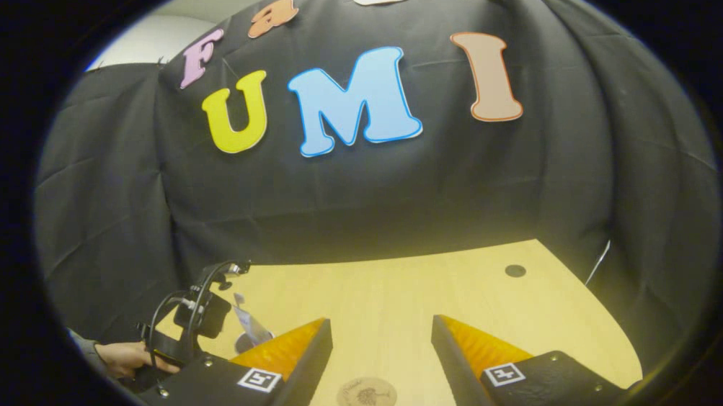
(1) Tell me the distance from the camera to the spot at pixel x=251, y=79. (Unit: inches) Just the number.
Solution: 26.0
(2) Tell me the distance from the camera to the spot at pixel x=379, y=98. (Unit: inches) Just the number.
Solution: 21.5
(3) Tell me the distance from the camera to the spot at pixel x=348, y=194. (Unit: inches) Just the number.
Solution: 26.7
(4) Tell me the distance from the camera to the spot at pixel x=518, y=200. (Unit: inches) Just the number.
Solution: 20.8
(5) Tell me the distance from the camera to the spot at pixel x=318, y=106. (Unit: inches) Just the number.
Solution: 24.8
